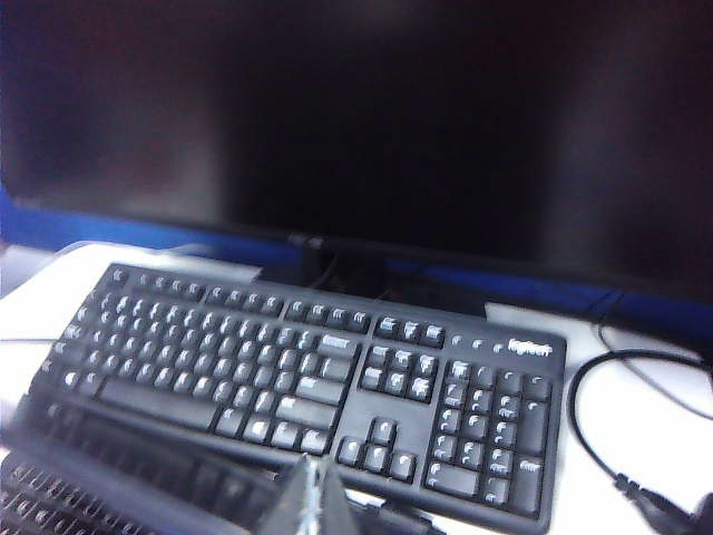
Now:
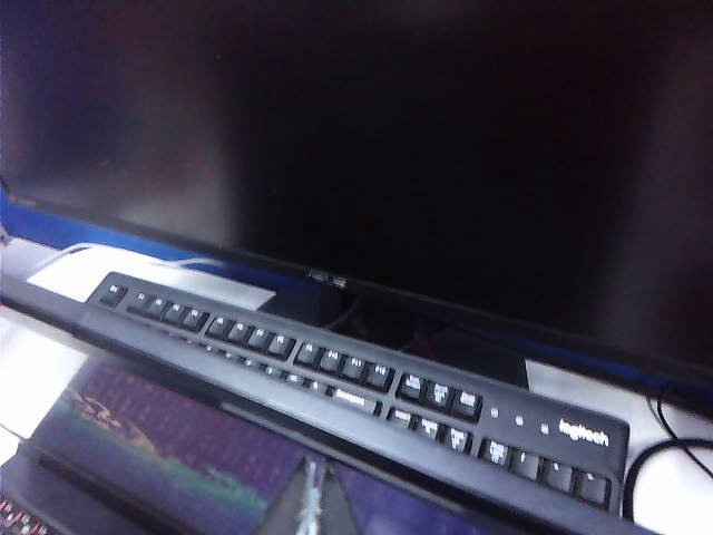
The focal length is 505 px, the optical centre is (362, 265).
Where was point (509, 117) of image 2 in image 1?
[432, 90]
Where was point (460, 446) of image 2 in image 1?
[428, 369]
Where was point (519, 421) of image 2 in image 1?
[477, 344]
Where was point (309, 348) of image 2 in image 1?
[296, 306]
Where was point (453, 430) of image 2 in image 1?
[422, 358]
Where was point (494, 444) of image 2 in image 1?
[456, 364]
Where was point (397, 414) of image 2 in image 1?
[374, 351]
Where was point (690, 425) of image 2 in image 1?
[626, 340]
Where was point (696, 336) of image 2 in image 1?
[597, 250]
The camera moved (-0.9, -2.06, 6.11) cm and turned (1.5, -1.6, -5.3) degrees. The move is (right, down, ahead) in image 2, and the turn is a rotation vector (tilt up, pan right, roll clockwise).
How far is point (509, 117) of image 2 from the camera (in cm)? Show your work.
Same point in image 1: (432, 90)
Lens distortion: small
Corrected for the turn = (432, 90) rotated by (-1.5, 1.6, 5.3) degrees = (461, 112)
Disparity in x = 461 - 509 = -48 px
Pixels from centre = 461 - 362 = 99 px
Depth = (focal length * move right - pixels from centre * move ahead) / disparity = (505 * (-0.9) - 99 * 6.11) / (-48) = (-454.5 - 604.89) / (-48) = -1059.39 / (-48) = 22.1 cm
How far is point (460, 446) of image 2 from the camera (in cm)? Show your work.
Same point in image 1: (428, 369)
Lens distortion: small
Corrected for the turn = (428, 369) rotated by (-1.5, 1.6, 5.3) degrees = (432, 390)
Disparity in y = 390 - 446 = -56 px
Pixels from centre = 390 - 265 = 125 px
Depth = (focal length * move down - pixels from centre * move ahead) / disparity = (505 * (-2.06) - 125 * 6.11) / (-56) = (-1040.3 - 763.75) / (-56) = -1804.05 / (-56) = 32.2 cm
